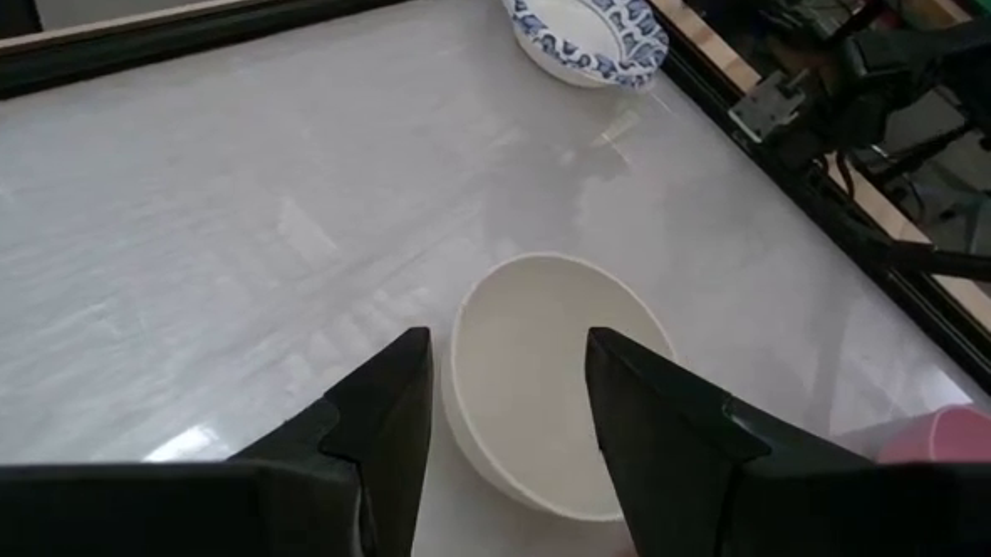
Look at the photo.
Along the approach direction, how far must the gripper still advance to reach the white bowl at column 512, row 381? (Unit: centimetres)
about 23 centimetres
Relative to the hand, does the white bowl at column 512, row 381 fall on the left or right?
right
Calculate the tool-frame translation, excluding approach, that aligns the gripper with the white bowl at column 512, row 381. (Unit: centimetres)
right 3 centimetres, down 15 centimetres
